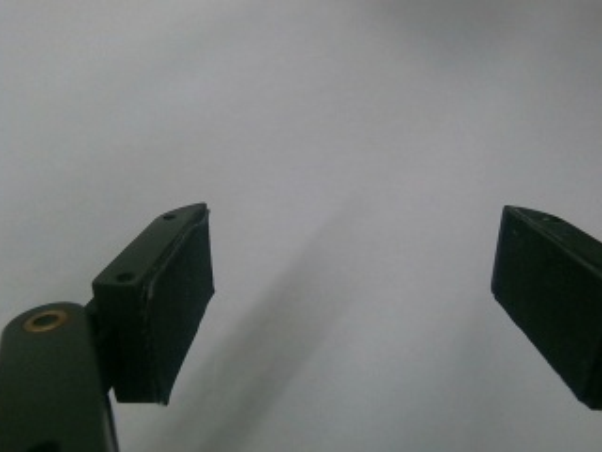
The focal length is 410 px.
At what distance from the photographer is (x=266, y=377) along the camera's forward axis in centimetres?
13.9

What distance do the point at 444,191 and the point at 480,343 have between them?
6.9 cm

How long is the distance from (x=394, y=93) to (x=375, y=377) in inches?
5.59

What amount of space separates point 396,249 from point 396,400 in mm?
58

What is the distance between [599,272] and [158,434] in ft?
0.413

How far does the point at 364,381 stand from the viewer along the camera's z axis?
0.468 ft

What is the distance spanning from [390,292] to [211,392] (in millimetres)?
75

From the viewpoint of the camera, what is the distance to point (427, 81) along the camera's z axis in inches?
8.61

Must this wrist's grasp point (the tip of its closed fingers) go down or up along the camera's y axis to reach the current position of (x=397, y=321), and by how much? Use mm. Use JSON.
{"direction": "down", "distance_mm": 34}

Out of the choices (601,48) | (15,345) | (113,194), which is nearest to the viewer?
(15,345)

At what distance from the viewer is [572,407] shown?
14.7cm

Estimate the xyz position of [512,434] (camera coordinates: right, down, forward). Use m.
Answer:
(0.074, 0.073, 0.140)

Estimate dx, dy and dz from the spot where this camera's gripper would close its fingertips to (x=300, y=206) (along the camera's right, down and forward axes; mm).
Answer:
(-13, -10, 61)

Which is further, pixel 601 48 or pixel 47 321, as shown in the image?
pixel 601 48

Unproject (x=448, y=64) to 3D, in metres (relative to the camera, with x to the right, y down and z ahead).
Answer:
(0.083, -0.091, 0.227)

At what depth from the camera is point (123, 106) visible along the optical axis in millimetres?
185

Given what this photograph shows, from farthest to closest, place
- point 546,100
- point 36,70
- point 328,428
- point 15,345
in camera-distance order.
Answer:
point 546,100 > point 36,70 > point 328,428 > point 15,345

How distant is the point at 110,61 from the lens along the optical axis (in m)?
0.197

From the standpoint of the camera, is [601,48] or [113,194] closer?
[113,194]

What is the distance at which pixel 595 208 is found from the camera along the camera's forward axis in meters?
0.193

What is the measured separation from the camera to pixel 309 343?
14.6cm

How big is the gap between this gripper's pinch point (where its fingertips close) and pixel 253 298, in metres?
0.056

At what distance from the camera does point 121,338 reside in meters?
0.069

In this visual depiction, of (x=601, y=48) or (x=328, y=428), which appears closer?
(x=328, y=428)

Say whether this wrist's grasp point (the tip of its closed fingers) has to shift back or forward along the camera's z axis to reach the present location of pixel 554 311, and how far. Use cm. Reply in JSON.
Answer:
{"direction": "back", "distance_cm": 3.3}

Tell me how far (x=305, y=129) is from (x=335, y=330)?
0.095 metres

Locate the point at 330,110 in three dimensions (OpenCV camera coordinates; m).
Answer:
(0.014, -0.057, 0.200)
